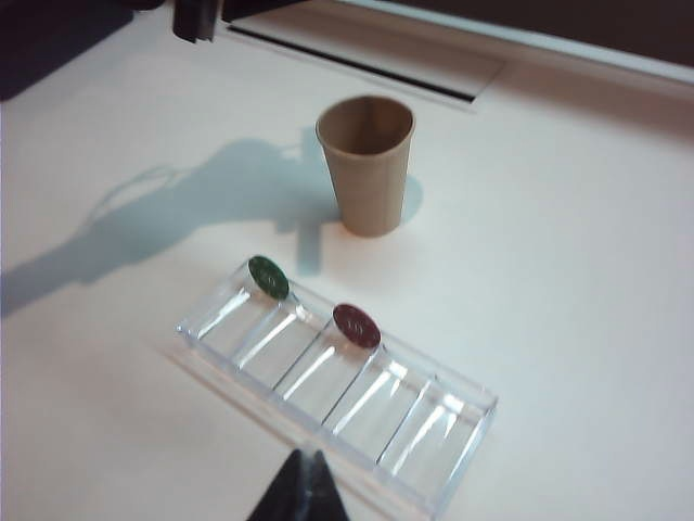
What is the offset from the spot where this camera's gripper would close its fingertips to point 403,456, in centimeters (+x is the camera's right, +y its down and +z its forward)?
(4.0, 8.2, 20.4)

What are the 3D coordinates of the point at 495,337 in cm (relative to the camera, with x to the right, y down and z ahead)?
(10.0, 5.5, 34.7)

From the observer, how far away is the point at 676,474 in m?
0.282

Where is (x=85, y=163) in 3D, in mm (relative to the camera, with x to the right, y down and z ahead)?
(-276, -98, 511)

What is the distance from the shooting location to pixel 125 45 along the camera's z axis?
2.210 feet

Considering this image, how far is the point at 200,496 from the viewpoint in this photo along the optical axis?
0.963ft

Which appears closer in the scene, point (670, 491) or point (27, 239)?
point (670, 491)

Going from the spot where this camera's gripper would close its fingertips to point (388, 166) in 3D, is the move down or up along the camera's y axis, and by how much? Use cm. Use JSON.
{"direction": "up", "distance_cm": 10.3}

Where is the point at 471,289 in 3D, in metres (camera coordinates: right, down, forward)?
(0.090, 0.023, 0.375)

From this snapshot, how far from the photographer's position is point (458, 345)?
345 millimetres

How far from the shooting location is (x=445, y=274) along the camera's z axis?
38.6 cm

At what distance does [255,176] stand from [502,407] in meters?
0.305

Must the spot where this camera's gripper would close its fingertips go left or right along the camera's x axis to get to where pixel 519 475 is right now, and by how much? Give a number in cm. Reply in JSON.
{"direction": "right", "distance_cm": 10.6}

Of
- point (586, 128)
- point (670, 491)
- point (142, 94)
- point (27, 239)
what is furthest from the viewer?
point (142, 94)

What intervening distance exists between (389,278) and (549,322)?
12.0 cm

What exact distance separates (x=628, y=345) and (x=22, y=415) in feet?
1.359

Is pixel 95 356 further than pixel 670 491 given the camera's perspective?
Yes

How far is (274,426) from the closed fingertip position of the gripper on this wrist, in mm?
236

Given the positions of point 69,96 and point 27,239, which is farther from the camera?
point 69,96

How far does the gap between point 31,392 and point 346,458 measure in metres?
0.227

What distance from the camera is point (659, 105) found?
50.0 centimetres

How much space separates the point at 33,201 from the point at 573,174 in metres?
0.509

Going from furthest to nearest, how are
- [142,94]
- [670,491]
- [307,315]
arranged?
1. [142,94]
2. [307,315]
3. [670,491]

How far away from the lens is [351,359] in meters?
0.344

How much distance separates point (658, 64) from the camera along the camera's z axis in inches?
21.47

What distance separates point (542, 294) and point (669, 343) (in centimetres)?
8.6

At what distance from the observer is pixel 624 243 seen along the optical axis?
0.392 meters
